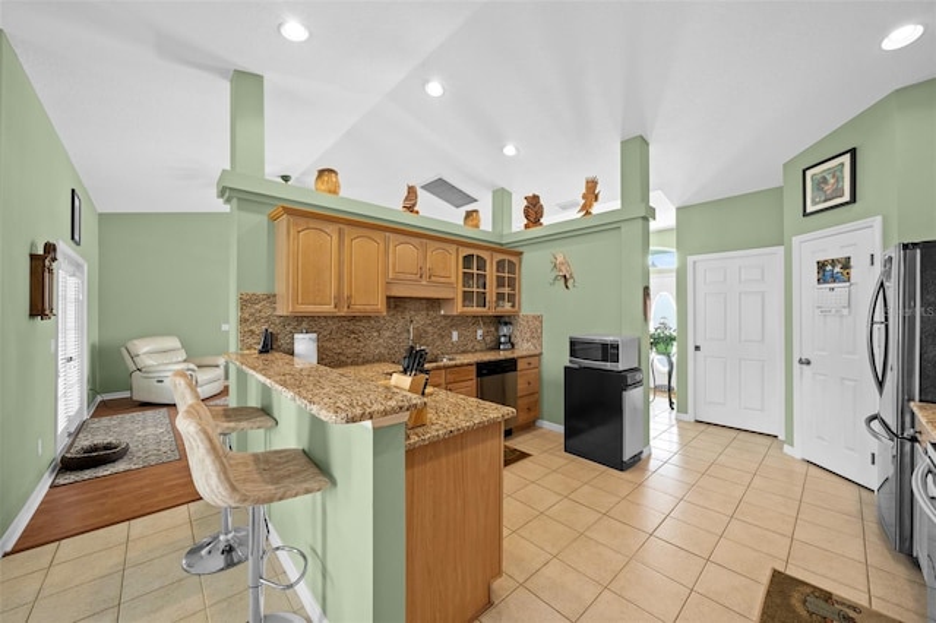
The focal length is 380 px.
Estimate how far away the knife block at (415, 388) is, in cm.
162.2
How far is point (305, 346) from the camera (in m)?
2.999
